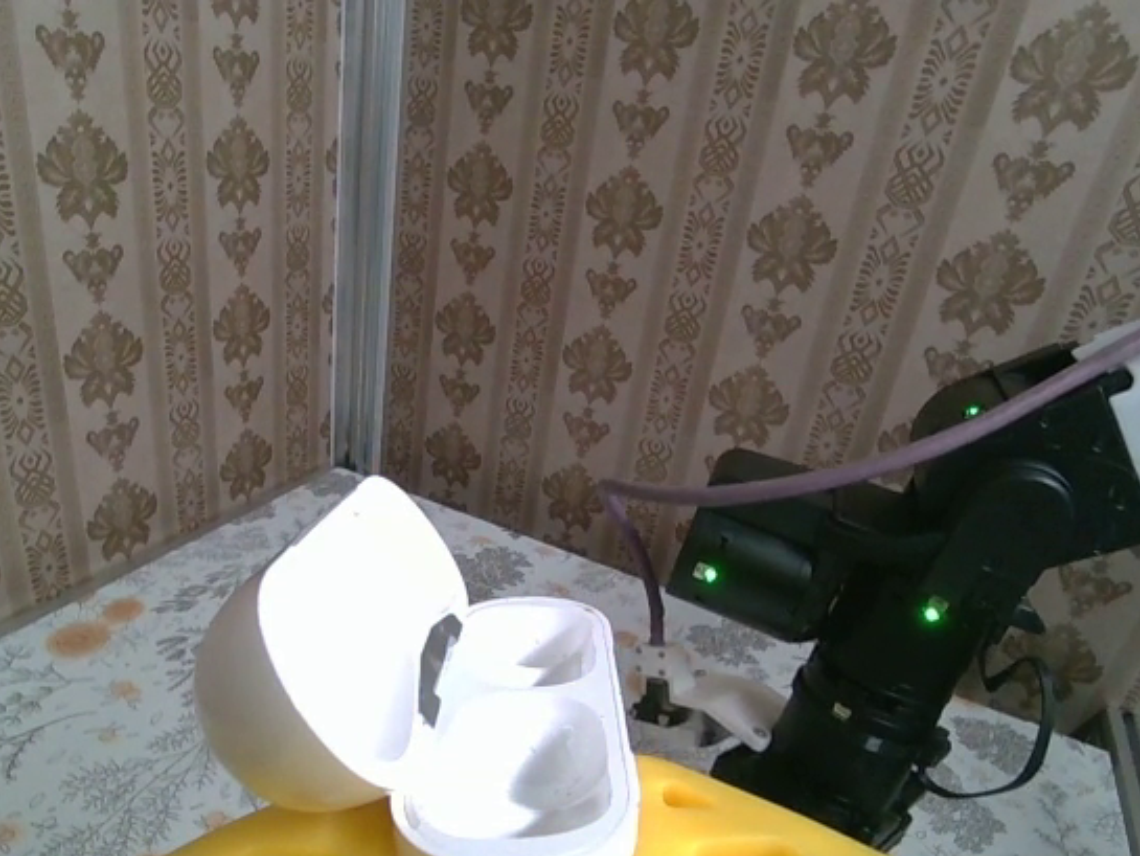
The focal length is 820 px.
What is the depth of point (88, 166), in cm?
55.3
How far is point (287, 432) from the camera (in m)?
0.827
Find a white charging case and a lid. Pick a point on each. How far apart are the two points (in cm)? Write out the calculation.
White charging case: at (494, 744), depth ≈ 7.6 cm
Lid: at (308, 670), depth ≈ 6.4 cm
Gap across the image ≈ 1.7 cm
Depth gap = 7.6 − 6.4 = 1.2 cm
Straight-line distance = √(gap across the image² + depth gap²) = √(1.7² + 1.2²) = 2.1 cm
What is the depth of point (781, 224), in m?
0.629
